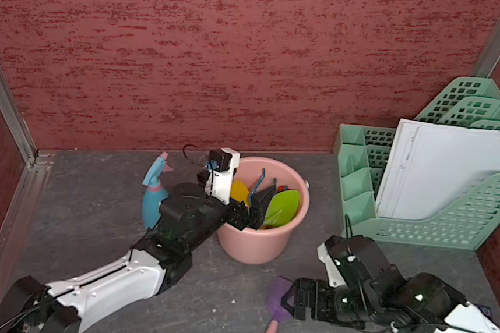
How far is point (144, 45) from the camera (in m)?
0.995
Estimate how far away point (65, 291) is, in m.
0.499
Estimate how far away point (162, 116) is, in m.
1.173
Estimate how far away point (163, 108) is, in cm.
114.8
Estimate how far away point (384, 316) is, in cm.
54.5
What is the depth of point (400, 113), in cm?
116.0
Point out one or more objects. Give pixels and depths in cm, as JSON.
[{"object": "green plastic file organizer", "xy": [471, 209], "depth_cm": 92.8}, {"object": "white paper stack", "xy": [424, 161], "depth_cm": 92.8}]
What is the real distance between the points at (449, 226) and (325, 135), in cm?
40.8
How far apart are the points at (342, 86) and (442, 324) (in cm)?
73.0
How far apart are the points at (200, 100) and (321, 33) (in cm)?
34.2
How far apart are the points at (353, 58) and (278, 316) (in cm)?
63.8
